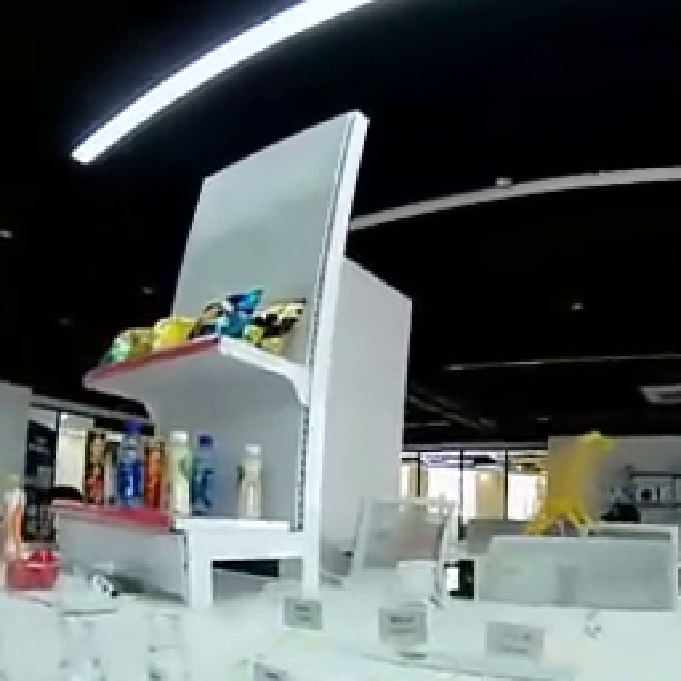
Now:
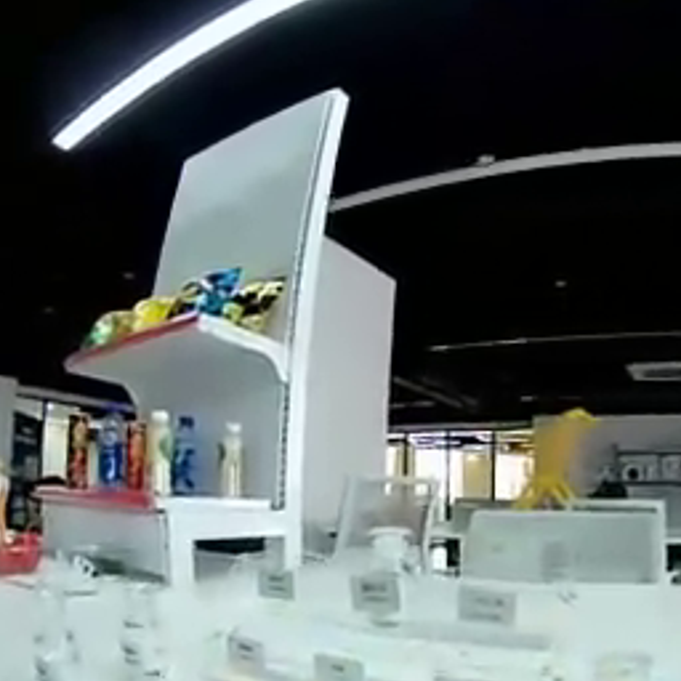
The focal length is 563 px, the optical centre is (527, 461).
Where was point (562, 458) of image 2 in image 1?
[578, 482]
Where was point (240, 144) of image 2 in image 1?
[260, 164]
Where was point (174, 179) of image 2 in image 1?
[193, 197]
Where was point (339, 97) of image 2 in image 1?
[358, 119]
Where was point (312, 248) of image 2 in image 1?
[332, 271]
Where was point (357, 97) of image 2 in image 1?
[377, 119]
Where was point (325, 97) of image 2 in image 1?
[345, 118]
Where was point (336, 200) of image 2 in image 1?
[355, 221]
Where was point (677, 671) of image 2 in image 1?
out of view
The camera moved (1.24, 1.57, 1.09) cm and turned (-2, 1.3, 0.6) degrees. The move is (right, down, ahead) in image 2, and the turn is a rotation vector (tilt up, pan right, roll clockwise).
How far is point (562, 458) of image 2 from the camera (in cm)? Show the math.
Same point in image 1: (578, 482)
Lens distortion: small
Corrected for the turn = (578, 482) rotated by (2, -1.3, -0.6) degrees = (565, 462)
Disparity in y = 462 - 458 = 4 px, too small to triangulate
Estimated depth ≈ 278.4 cm
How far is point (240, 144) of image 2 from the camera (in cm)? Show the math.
Same point in image 1: (260, 164)
Lens distortion: too large to triangulate
Estimated depth ≈ 141.9 cm
